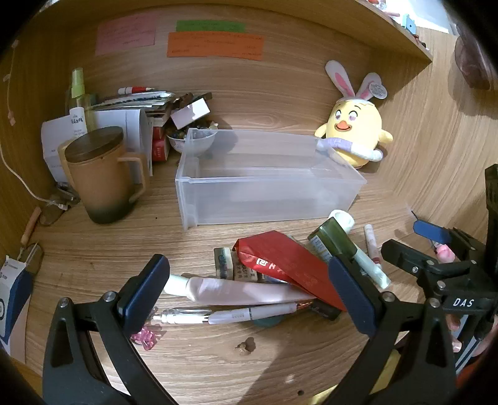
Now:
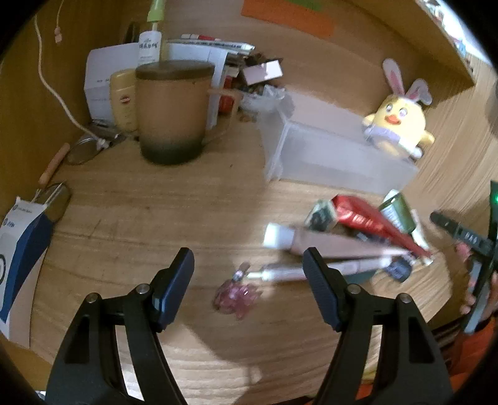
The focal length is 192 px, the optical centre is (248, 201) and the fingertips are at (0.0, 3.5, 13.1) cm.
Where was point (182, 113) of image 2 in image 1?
[101, 184]
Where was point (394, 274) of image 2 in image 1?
[320, 313]
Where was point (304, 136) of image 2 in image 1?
[207, 185]
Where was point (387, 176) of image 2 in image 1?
[332, 194]
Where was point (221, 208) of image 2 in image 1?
[141, 261]
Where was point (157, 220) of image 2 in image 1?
[96, 273]
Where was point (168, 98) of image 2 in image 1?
[87, 175]
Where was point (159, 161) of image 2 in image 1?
[101, 222]
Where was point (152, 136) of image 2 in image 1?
[88, 203]
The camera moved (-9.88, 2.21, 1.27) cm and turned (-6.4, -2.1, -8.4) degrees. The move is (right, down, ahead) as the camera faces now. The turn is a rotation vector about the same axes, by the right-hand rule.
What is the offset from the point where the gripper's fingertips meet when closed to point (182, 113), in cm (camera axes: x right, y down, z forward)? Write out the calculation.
Same point in image 1: (101, 184)
Lens distortion: too large to triangulate
Depth by eye ≈ 17.2 cm
Right of the camera ≈ -6.7 cm
Down from the camera ≈ -9.0 cm
Offset = (right, down, depth) - fingertips = (-6.7, -9.0, 17.2) - (0.0, 3.5, 13.1) = (-6.7, -12.5, 4.1) cm
Between the fingers? no
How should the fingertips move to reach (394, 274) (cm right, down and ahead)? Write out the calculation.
Same point in image 1: (320, 313)
Lens distortion: too large to triangulate
Depth by eye ≈ 15.7 cm
Right of the camera ≈ 16.4 cm
Down from the camera ≈ 8.2 cm
Offset = (right, down, depth) - fingertips = (16.4, 8.2, 15.7) - (0.0, 3.5, 13.1) = (16.4, 4.7, 2.6) cm
Between the fingers? no
